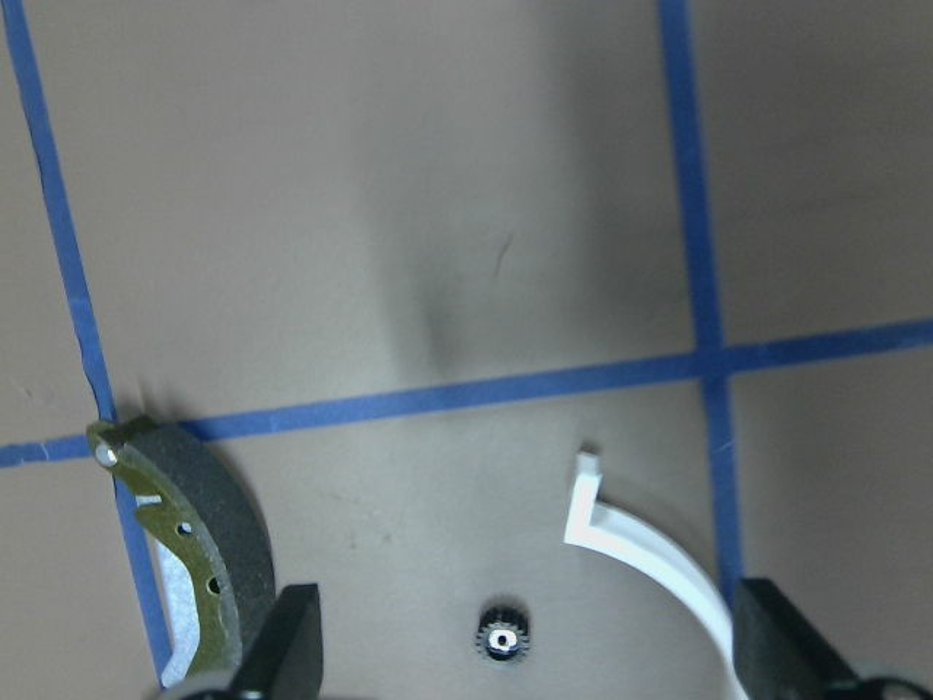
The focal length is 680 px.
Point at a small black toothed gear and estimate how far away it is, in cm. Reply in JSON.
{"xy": [503, 640], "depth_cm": 27.4}
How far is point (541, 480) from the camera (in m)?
0.26
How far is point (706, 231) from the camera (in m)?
0.24
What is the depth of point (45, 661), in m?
0.30
